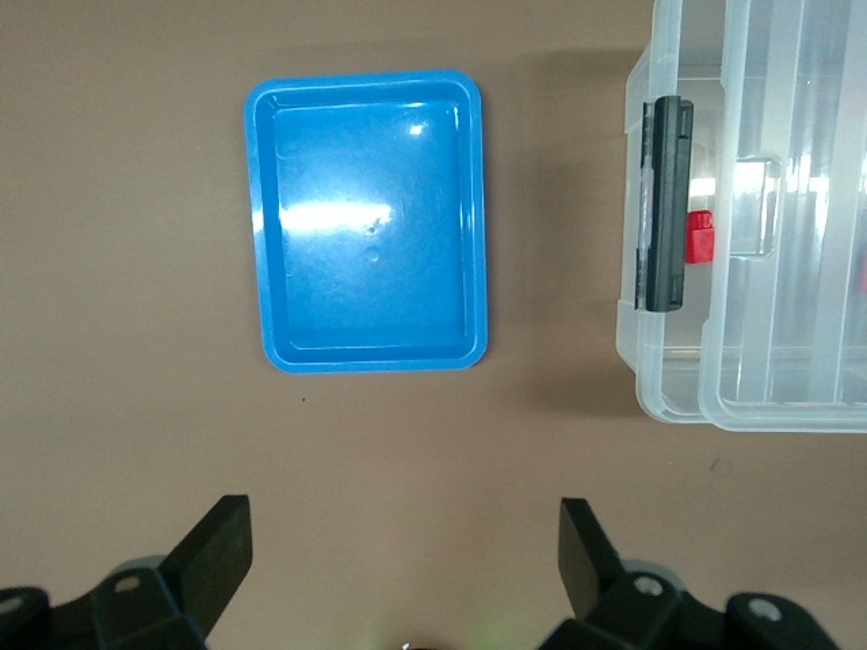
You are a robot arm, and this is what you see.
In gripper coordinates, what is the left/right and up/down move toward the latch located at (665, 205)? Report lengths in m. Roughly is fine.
Go 0.20 m to the right and 0.14 m up.
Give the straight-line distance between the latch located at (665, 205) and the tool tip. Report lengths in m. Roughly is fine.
About 0.38 m straight-line.
